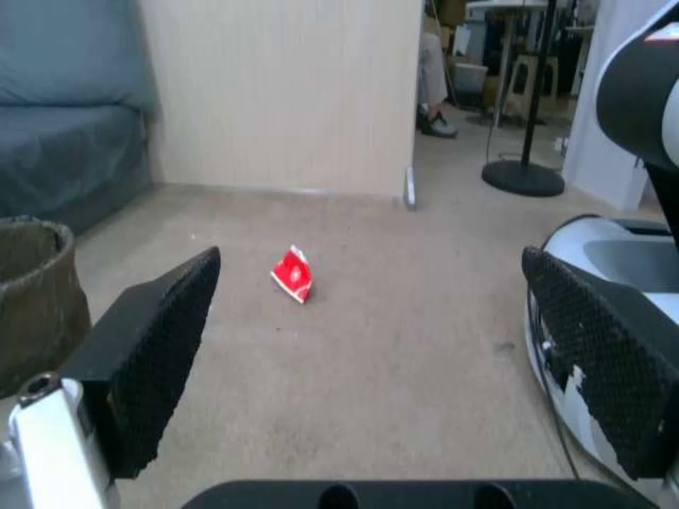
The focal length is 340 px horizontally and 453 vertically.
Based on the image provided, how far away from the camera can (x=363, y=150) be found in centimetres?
158.1

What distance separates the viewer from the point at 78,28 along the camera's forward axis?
1373mm

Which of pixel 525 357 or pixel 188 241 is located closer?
pixel 525 357

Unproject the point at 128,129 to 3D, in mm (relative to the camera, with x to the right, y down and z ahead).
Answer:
(-881, -383, 1427)

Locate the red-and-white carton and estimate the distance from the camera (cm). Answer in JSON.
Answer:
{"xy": [292, 273], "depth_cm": 98.8}

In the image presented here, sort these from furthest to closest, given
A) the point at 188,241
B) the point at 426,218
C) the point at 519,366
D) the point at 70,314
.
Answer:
the point at 426,218
the point at 188,241
the point at 519,366
the point at 70,314

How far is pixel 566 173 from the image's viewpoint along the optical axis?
6.143 ft

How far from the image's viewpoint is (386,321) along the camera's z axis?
2.962ft

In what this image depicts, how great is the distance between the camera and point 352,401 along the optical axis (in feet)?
2.306

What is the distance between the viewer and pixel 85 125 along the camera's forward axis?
123.6 cm

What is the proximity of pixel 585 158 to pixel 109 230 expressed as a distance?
219.1cm

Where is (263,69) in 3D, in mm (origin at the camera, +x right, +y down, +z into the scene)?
(-331, -591, 1490)

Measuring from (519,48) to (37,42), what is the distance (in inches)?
144.70

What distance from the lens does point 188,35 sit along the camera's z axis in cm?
146.8

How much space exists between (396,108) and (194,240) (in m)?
0.918

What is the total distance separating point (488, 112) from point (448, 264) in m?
2.956

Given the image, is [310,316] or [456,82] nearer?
[310,316]

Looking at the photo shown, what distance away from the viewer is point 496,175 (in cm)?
183.1
